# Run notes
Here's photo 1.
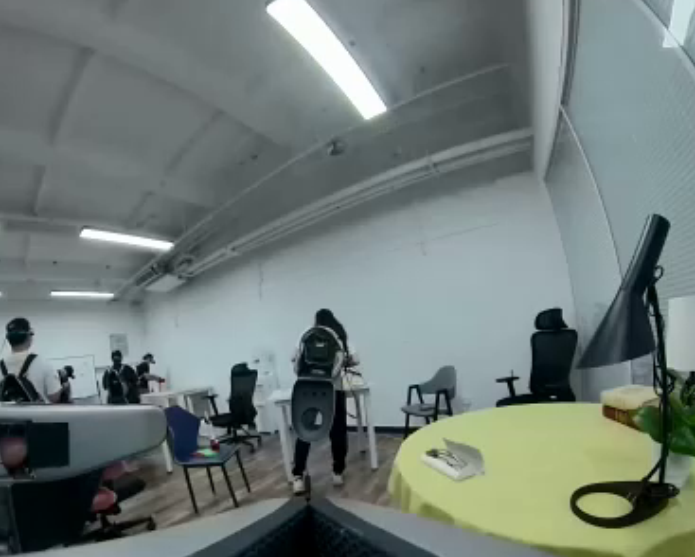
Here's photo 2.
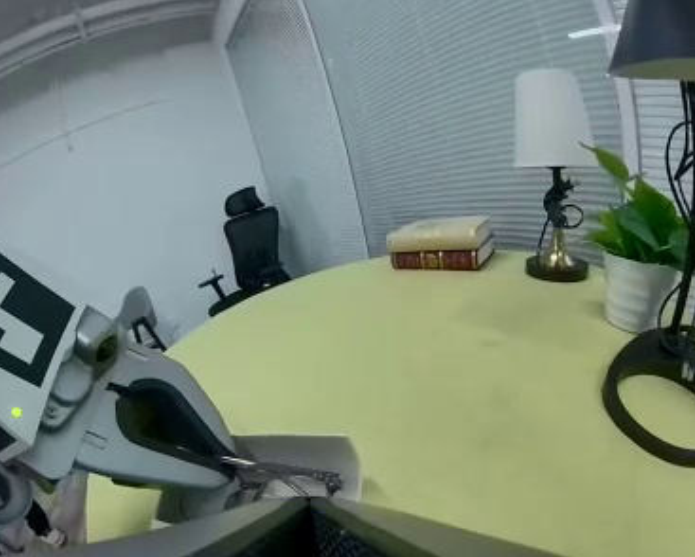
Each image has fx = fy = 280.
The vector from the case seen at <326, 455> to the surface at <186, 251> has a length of 2.4 metres.
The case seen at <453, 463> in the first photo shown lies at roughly 0.6 metres from the camera.
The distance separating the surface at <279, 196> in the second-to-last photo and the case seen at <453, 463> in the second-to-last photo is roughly 4.2 metres.
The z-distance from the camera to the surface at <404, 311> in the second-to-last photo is 3.3 metres.
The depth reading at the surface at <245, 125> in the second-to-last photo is 3.3 metres.
